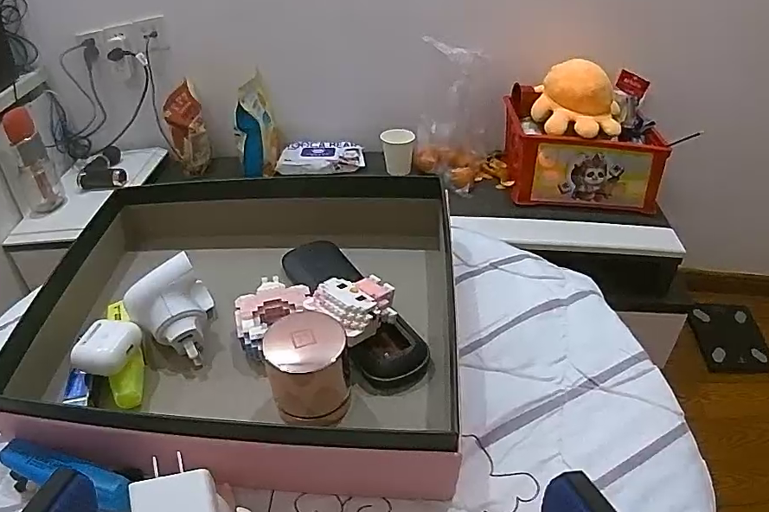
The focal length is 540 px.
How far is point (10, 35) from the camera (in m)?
1.085
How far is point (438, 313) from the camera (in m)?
0.361
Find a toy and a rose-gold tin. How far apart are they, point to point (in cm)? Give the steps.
Toy: at (578, 92), depth ≈ 86.6 cm
Rose-gold tin: at (304, 346), depth ≈ 28.2 cm
Offset in the image plane ≈ 68.3 cm
Depth offset = 86.6 − 28.2 = 58.4 cm
Distance = √(offset in the image plane² + depth offset²) = √(68.3² + 58.4²) = 89.9 cm
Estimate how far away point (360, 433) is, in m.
0.238
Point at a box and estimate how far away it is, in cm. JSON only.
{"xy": [395, 440], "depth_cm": 23.7}
